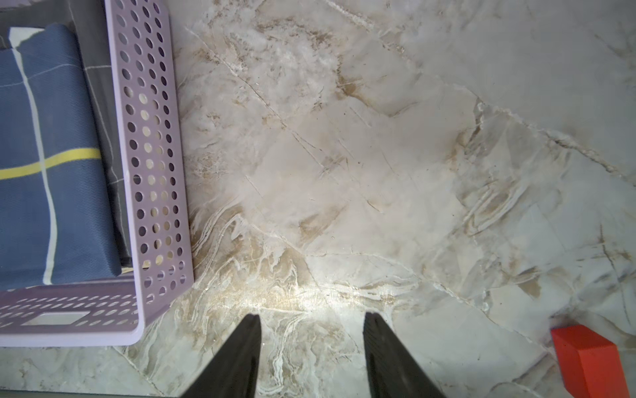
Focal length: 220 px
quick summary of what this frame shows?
A gripper's two dark fingers are over a marble-look surface, with a light purple basket of folded fabric on the left and a red block at the lower right.
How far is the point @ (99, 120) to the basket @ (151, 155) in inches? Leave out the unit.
2.1
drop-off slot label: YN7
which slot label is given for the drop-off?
The drop-off slot label is YN7.
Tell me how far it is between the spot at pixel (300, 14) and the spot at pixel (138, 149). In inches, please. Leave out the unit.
8.2
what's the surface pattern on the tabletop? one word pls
Marbled
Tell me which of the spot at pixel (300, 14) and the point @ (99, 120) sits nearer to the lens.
point @ (99, 120)
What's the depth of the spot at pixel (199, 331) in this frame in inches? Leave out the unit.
10.8
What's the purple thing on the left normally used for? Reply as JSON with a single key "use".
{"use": "holding and storing items"}
